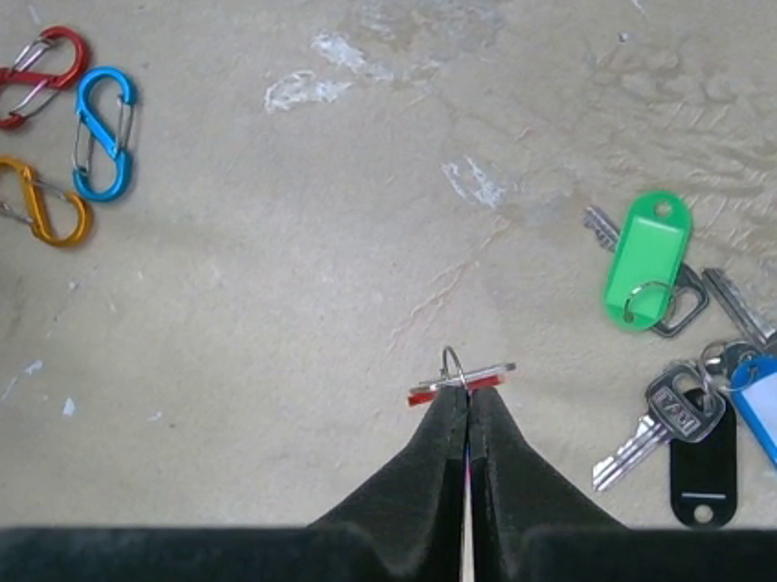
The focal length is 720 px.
**I'm curious how wide the green tag is. Roughly is fine.**
It's about 2 cm across.

**How far away from the viewer does the silver key @ <774, 342> sit? Roughly is fine.**
The depth is 24 cm.

**Work out how long the green tag is. Roughly is fine.**
5 cm.

